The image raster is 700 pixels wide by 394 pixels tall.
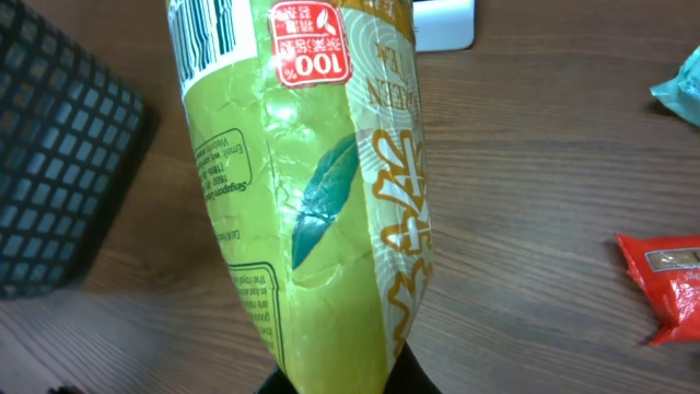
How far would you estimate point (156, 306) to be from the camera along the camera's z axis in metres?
0.494

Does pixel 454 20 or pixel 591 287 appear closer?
pixel 591 287

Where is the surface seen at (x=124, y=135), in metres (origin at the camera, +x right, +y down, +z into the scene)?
(-0.349, -0.094, 0.551)

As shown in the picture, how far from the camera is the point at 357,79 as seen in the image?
7.2cm

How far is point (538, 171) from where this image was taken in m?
0.371

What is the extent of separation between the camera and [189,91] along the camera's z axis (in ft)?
0.250

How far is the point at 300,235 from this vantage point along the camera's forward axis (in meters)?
0.067

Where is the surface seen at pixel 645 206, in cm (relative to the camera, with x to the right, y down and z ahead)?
(28.0, 1.0, 32.8)

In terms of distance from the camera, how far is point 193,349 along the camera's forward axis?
0.452 metres

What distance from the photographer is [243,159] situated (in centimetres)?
7.0

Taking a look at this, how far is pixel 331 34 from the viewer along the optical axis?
2.79 inches

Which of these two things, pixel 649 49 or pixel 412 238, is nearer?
pixel 412 238

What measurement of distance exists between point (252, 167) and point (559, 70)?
437 mm

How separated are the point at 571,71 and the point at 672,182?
0.150 meters

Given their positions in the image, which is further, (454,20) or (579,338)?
(454,20)

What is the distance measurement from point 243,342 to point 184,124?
1.204 feet

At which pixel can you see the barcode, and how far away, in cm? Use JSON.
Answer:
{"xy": [208, 33], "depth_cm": 7.1}

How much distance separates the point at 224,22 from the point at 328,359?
6.7cm
